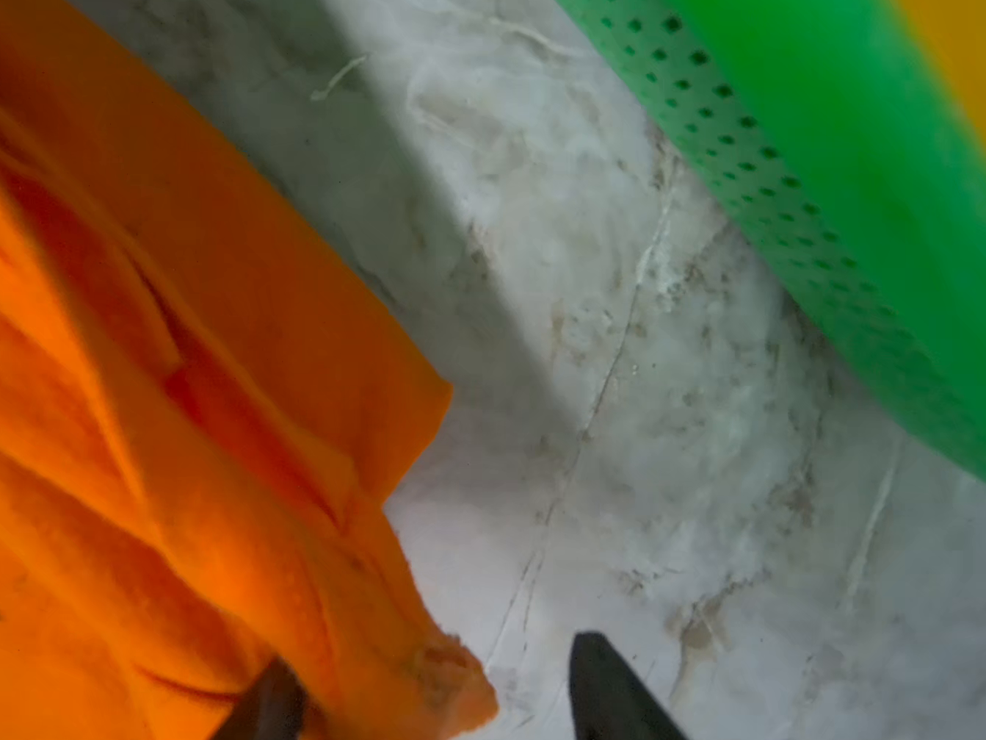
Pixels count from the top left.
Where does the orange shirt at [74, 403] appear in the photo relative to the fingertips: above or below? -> Above
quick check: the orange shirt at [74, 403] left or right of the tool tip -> Left
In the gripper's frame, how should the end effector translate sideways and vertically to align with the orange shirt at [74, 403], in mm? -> 67 millimetres to the left, 45 millimetres up
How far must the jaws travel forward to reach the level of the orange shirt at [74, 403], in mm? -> 14 millimetres
